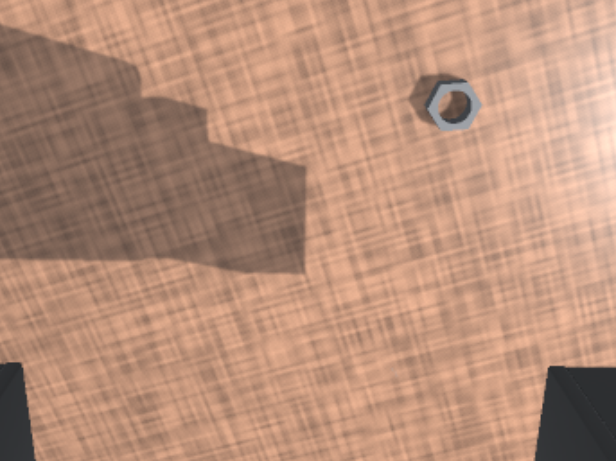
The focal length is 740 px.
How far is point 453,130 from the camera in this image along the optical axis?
6.15 inches

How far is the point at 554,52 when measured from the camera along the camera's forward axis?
0.156 metres

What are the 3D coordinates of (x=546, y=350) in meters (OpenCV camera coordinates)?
(0.057, 0.029, 0.179)

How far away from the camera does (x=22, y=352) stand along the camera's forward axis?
0.179m

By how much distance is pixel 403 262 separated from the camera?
0.563 ft

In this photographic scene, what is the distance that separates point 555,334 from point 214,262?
0.082 m

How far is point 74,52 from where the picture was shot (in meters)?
0.155

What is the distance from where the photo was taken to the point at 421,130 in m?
0.161

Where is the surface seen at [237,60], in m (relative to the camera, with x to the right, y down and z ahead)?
(-0.015, -0.036, 0.156)

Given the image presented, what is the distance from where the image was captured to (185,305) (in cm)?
17.5

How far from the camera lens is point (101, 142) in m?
0.162
